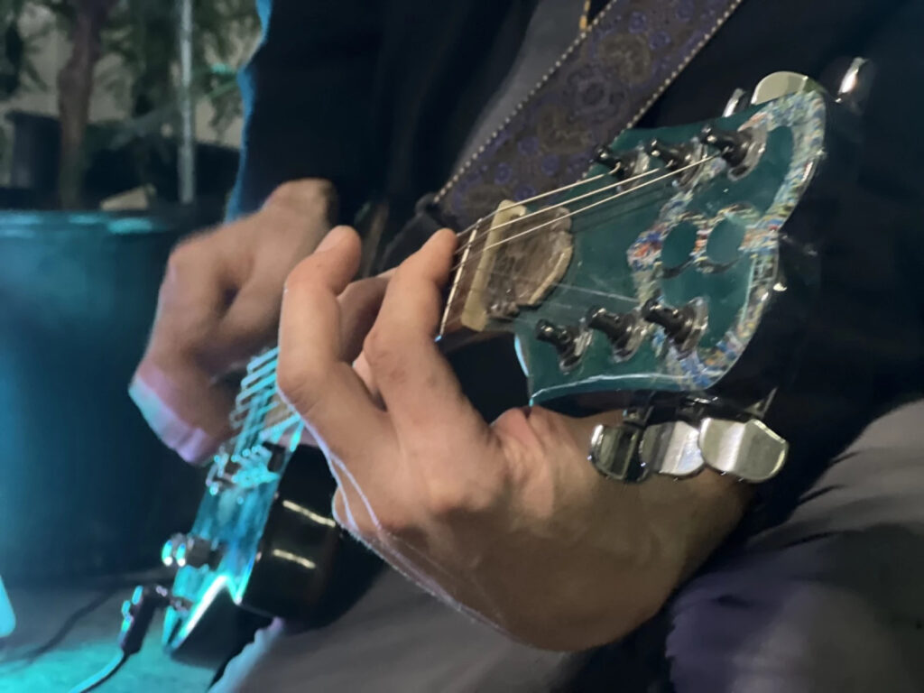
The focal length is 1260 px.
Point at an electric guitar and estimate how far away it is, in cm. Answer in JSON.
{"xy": [584, 334], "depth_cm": 60.2}
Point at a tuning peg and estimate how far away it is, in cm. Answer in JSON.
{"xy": [678, 321], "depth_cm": 53.9}
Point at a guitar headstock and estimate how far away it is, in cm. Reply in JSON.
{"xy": [651, 259], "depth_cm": 58.7}
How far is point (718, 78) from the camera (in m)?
0.768
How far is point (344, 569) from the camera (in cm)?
88.1
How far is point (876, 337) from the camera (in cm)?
68.8
